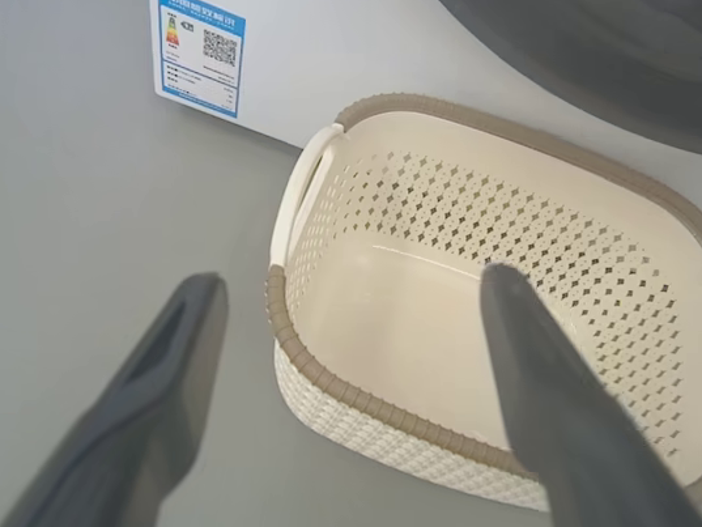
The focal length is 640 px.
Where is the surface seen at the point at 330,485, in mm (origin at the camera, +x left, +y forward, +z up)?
(12, 423, -138)

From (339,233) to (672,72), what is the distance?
10.21 inches

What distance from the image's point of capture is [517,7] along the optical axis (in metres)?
0.323

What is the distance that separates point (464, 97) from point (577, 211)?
121mm

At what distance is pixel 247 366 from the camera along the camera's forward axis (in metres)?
0.447

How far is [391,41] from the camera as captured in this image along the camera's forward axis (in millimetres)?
404

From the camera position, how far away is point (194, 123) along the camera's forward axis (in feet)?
1.743

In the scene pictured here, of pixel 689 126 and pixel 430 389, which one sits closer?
pixel 689 126

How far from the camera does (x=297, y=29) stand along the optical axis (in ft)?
1.372

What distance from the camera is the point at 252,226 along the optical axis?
0.499m

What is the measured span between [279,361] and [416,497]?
150mm

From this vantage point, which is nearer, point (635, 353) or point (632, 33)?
point (632, 33)

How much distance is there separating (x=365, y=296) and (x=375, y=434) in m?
0.164

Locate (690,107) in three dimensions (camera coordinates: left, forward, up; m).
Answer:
(-0.182, 0.328, 0.082)

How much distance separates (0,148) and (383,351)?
1.061ft

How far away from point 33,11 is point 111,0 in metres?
0.068

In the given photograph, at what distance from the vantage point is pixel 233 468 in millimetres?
415

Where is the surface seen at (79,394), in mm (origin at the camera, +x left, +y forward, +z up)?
(167, 413, -80)

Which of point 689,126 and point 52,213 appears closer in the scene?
point 689,126

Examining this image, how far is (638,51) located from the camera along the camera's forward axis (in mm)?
319

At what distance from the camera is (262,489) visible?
413 mm
